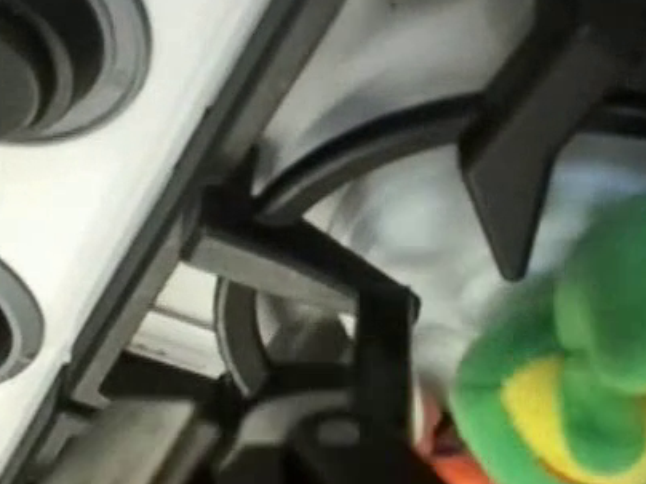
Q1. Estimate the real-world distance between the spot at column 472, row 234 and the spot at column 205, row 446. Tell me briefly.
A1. Around 8.3 cm.

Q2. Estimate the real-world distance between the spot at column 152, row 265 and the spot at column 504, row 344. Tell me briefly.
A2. Around 6.3 cm.

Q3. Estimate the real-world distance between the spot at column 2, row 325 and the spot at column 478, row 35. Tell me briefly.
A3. Around 11.3 cm.

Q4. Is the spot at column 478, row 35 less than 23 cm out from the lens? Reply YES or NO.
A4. YES.

